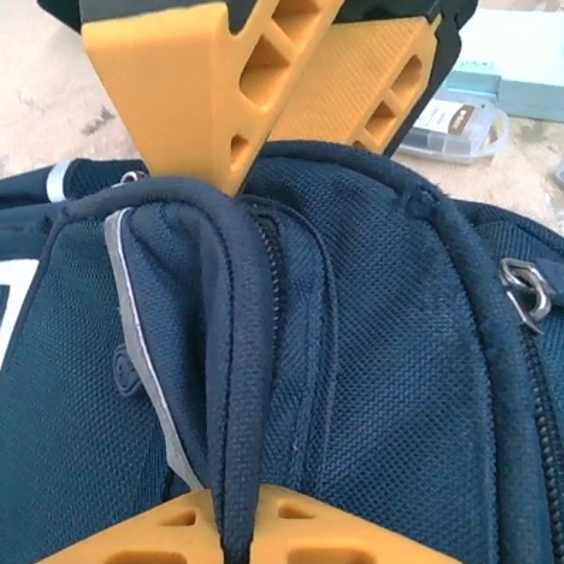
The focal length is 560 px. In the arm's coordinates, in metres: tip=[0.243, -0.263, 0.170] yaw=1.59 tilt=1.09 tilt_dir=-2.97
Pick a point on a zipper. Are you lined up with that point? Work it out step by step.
Zipper: at (557, 486)
Spot straight below the gripper: (241, 519)
Gap right in the picture ≈ 0.053 m
Gap up in the picture ≈ 0.007 m
Picture right, in the arm's axes = (cos(yaw), sin(yaw)) = (cos(1.59), sin(1.59)) = (-0.019, 1.000)
Picture up, in the arm's axes = (-sin(yaw), cos(yaw)) = (-1.000, -0.019)
Move = gap right × picture right + gap up × picture up = 0.053 × (-0.019, 1.000) + 0.007 × (-1.000, -0.019) = (-0.008, 0.053) m
New position = tip + move = (0.243, -0.263) + (-0.008, 0.053) = (0.235, -0.210) m
Distance to move = √((-0.008)² + 0.053²) = 0.054 m
Lined up (within 0.02 m)? 0.054 ≥ 0.02, so no
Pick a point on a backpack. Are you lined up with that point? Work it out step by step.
Backpack: at (523, 447)
Spot straight below the gripper: (241, 519)
Gap right in the picture ≈ 0.048 m
Gap up in the picture ≈ 0.012 m
Picture right, in the arm's axes = (cos(yaw), sin(yaw)) = (cos(1.59), sin(1.59)) = (-0.019, 1.000)
Picture up, in the arm's axes = (-sin(yaw), cos(yaw)) = (-1.000, -0.019)
Move = gap right × picture right + gap up × picture up = 0.048 × (-0.019, 1.000) + 0.012 × (-1.000, -0.019) = (-0.013, 0.048) m
New position = tip + move = (0.243, -0.263) + (-0.013, 0.048) = (0.230, -0.215) m
Distance to move = √((-0.013)² + 0.048²) = 0.050 m
Lined up (within 0.02 m)? 0.050 ≥ 0.02, so no
